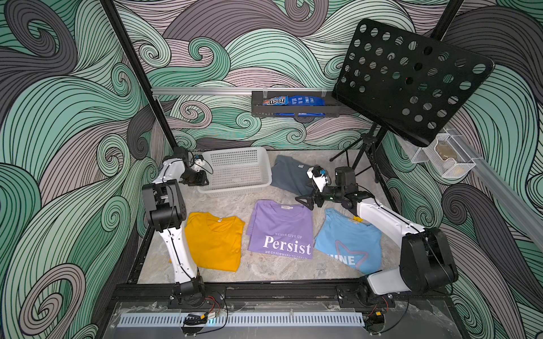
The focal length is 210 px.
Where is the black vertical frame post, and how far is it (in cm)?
(121, 27), 76.5 cm
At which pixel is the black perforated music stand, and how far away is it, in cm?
(398, 78), 66.0 cm
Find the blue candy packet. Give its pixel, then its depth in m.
(301, 100), 0.936 m
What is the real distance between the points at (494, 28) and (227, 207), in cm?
112.1
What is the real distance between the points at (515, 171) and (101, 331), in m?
1.352
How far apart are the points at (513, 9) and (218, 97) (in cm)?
103.2
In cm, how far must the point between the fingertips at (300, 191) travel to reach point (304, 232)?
19.7
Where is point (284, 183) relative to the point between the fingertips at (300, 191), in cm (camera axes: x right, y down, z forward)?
-5.0, -1.5, 20.3
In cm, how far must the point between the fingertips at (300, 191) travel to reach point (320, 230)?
21.5
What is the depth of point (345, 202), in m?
0.661
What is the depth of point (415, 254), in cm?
43.1
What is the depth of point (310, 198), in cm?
74.4
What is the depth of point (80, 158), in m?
0.624
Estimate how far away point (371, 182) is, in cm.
109.1
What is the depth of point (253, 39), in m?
0.829
